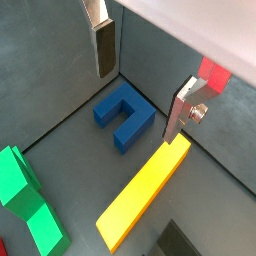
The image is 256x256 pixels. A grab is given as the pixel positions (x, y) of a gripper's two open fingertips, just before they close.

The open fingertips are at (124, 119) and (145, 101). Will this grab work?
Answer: Yes

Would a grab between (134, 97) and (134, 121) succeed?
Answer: No

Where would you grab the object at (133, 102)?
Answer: [[122, 118], [149, 140]]

